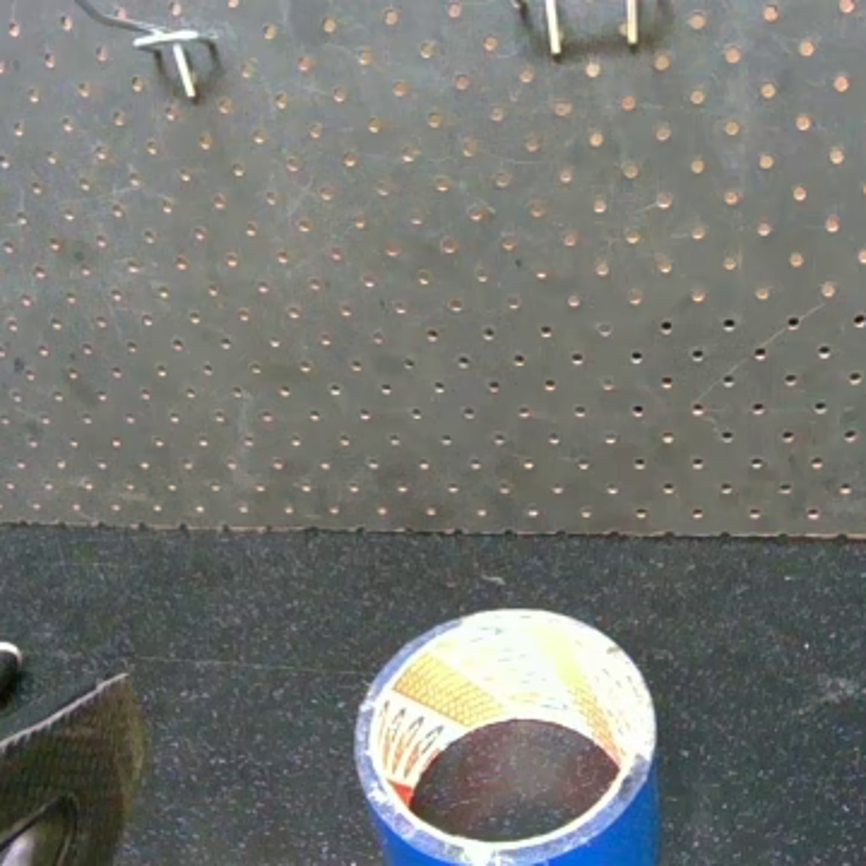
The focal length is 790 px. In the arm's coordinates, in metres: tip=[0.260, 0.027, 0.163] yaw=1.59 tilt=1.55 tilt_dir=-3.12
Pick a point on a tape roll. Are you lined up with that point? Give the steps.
Tape roll: pixel (506, 737)
Going straight down, the gripper lands: below the image
Offset right in the image ≈ -0.021 m
Offset up in the image ≈ 0.123 m
Image right, in the arm's axes = (cos(yaw), sin(yaw)) = (cos(1.59), sin(1.59)) = (-0.019, 1.000)
Image up, in the arm's axes = (-sin(yaw), cos(yaw)) = (-1.000, -0.019)
Move = offset right * image right + offset up * image up = -0.021 * (-0.019, 1.000) + 0.123 * (-1.000, -0.019) = (-0.123, -0.023) m
Goal = tip + move = (0.260, 0.027) + (-0.123, -0.023) = (0.137, 0.004) m
Length of the move = sqrt((-0.123)^2 + (-0.023)^2) = 0.125 m
Lined up (within 0.02 m)? 0.125 >= 0.02, so no
